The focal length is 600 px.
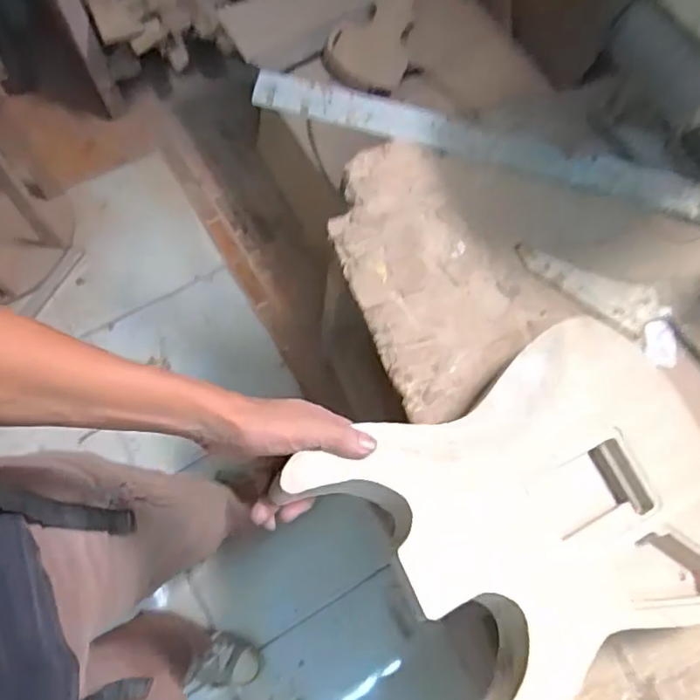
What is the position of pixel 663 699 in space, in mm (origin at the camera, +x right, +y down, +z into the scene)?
(300, 334, 573)

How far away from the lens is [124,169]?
1543 mm

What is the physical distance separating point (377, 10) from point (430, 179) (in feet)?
2.562

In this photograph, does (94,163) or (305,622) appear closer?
(305,622)

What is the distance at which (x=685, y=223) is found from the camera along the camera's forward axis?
29.58 inches

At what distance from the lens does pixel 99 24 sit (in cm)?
127.4

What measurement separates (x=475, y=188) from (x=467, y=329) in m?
0.181

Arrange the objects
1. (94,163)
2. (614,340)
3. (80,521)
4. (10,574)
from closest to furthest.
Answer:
(10,574) < (80,521) < (614,340) < (94,163)

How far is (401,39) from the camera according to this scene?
1328 millimetres

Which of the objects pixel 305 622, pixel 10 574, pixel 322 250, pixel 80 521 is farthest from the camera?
pixel 322 250

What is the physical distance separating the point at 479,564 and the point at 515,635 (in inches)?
2.40

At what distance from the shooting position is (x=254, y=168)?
5.556 ft

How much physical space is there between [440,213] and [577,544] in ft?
1.316

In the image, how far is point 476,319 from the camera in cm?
70.3

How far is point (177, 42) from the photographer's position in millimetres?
1427

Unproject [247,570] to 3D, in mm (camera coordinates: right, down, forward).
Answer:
(-216, 464, 1265)

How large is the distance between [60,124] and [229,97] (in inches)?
17.29

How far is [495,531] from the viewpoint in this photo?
503 millimetres

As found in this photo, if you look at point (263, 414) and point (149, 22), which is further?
point (149, 22)

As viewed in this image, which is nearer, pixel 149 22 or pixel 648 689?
pixel 648 689

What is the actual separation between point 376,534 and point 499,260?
73.6cm

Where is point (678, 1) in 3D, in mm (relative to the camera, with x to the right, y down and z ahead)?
(277, -294, 506)

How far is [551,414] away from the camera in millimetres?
589
